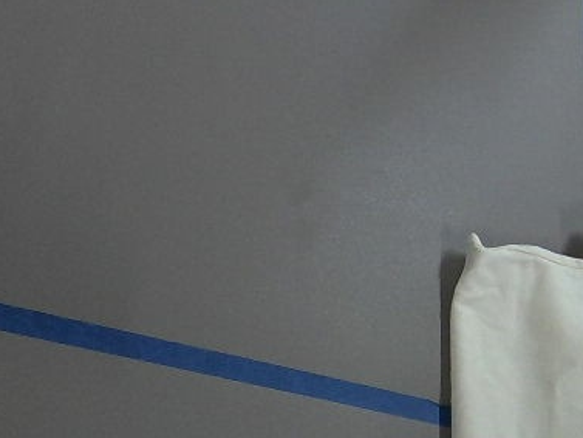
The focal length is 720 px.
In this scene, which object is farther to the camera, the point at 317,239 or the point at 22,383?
the point at 317,239

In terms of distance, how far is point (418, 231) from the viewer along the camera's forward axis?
0.35 metres

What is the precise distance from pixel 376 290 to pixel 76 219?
13.6 cm

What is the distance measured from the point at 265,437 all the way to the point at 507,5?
28.9 centimetres

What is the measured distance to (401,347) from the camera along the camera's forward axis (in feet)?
1.06

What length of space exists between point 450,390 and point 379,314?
0.05 metres

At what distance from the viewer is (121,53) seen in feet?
1.06

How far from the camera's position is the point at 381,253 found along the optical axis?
33.7 cm

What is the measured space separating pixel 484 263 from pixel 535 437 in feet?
0.27

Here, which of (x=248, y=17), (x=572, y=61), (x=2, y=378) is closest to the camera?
(x=2, y=378)

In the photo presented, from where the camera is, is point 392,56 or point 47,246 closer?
point 47,246

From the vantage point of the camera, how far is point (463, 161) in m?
0.37

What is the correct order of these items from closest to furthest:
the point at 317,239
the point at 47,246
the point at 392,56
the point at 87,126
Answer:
1. the point at 47,246
2. the point at 87,126
3. the point at 317,239
4. the point at 392,56

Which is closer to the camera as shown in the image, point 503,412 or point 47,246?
point 47,246

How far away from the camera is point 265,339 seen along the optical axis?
303 mm

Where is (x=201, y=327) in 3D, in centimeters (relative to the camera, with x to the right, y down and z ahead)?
(-3.7, 4.4, 29.5)

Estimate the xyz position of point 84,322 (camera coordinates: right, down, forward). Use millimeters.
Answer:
(-80, 40, 278)

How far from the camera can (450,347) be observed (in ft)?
1.09

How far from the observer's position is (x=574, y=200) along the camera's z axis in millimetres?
394

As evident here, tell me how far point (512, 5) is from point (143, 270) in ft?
0.91

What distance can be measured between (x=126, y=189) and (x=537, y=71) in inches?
9.87

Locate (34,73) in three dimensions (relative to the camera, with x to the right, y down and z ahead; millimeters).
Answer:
(-109, -62, 306)

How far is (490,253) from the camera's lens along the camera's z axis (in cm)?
35.5
